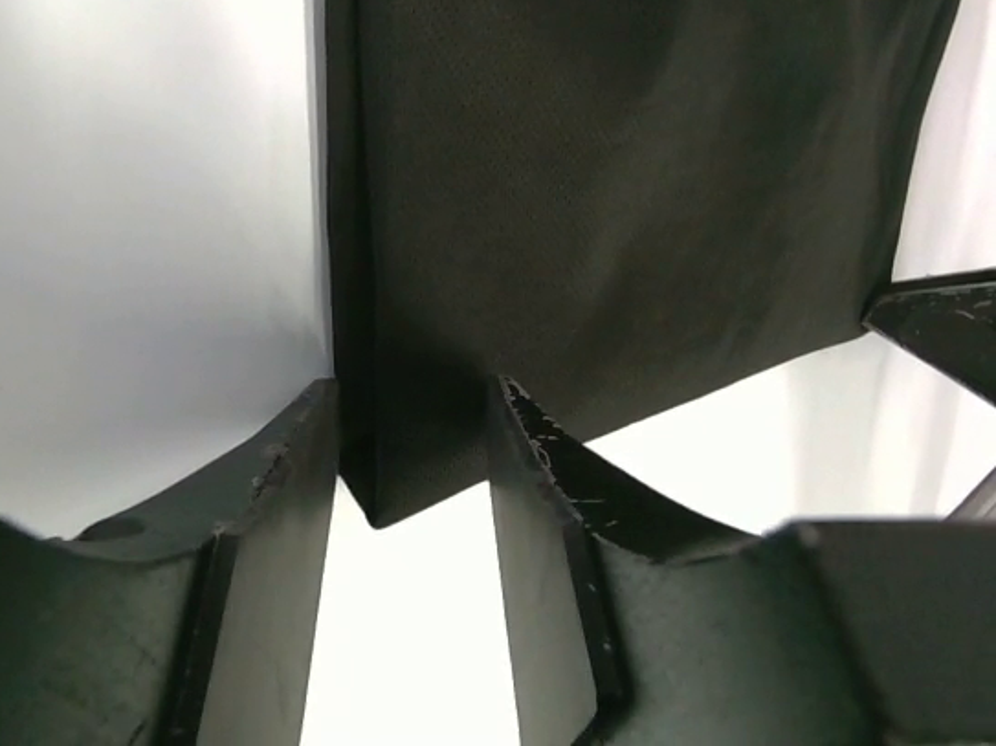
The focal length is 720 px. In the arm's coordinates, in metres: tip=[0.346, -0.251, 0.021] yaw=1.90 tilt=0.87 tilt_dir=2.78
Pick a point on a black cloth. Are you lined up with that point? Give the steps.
Black cloth: pixel (626, 90)
Spot straight below the gripper: (406, 396)
Offset right in the picture: about 0.064 m
Offset up in the picture: about 0.063 m
Picture right, in the arm's axes = (cos(yaw), sin(yaw)) = (cos(1.90), sin(1.90)) = (-0.323, 0.946)
Picture up, in the arm's axes = (-sin(yaw), cos(yaw)) = (-0.946, -0.323)
Move = offset right * picture right + offset up * picture up = 0.064 * (-0.323, 0.946) + 0.063 * (-0.946, -0.323) = (-0.080, 0.040) m
Goal = tip + move = (0.346, -0.251) + (-0.080, 0.040) = (0.266, -0.211) m
Length of the move = sqrt((-0.080)^2 + 0.040^2) = 0.089 m
Lined up (within 0.02 m)? 0.089 >= 0.02, so no
